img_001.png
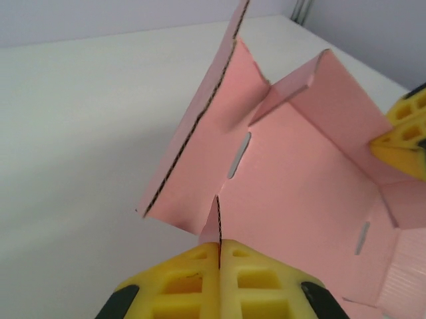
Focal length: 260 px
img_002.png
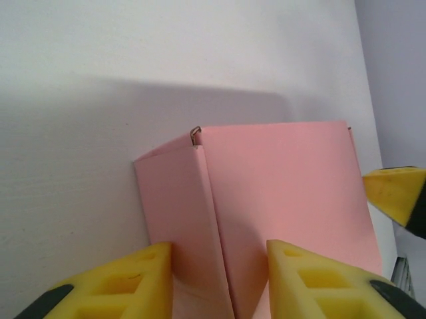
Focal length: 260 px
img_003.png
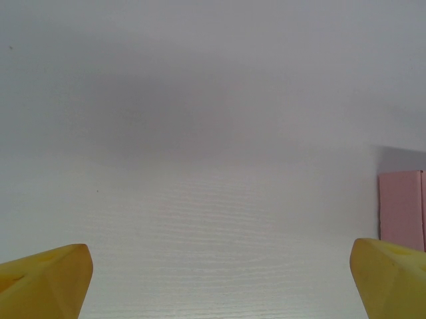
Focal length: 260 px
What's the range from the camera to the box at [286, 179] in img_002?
around 11.5cm
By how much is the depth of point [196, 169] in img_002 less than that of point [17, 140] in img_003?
10.7cm
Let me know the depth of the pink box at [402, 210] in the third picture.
around 23.0cm
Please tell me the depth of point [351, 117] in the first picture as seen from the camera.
around 16.8cm
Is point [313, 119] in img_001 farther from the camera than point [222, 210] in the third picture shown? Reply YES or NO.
NO
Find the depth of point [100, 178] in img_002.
around 9.9cm
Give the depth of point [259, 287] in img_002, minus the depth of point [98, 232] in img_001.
-15.0cm
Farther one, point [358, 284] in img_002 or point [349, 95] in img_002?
point [349, 95] in img_002
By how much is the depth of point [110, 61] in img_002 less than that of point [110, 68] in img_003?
10.4cm
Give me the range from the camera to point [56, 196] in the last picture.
around 18.9cm
